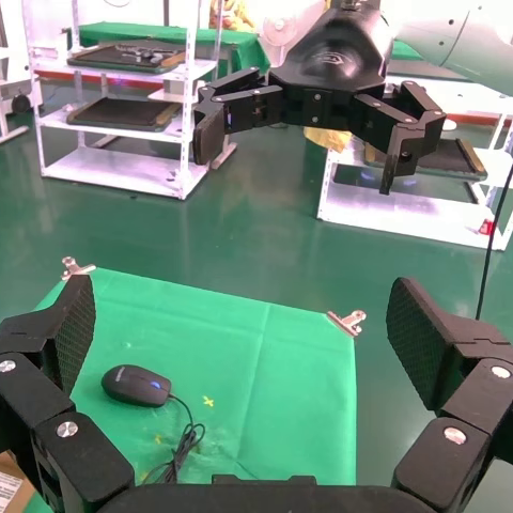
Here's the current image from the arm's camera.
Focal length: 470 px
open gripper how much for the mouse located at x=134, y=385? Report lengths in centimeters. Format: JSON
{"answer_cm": 5.4}
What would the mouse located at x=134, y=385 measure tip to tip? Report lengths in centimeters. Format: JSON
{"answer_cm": 10.0}
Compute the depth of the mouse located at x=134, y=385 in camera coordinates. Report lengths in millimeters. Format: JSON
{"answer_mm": 683}
